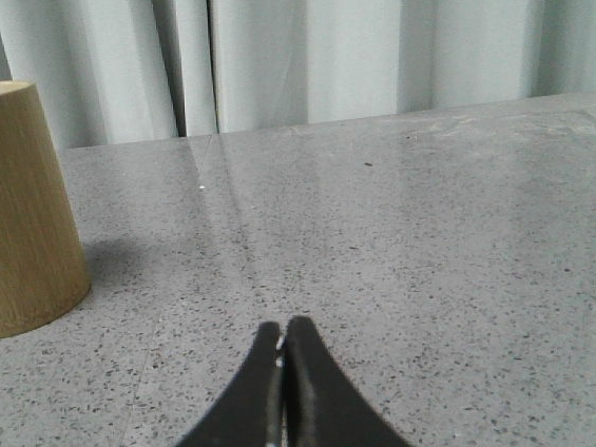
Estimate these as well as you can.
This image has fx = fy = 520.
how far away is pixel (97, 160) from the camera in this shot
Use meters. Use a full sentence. Pixel (97, 160) sits 0.601 meters from the camera.
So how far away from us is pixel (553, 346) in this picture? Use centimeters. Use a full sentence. The depth of pixel (553, 346) is 24.5 centimeters.
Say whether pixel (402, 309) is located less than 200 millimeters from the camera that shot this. No
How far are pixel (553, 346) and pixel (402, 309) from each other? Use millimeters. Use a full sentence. The distance separating pixel (553, 346) and pixel (402, 309) is roughly 72 millimeters.
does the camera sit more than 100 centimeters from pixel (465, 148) No
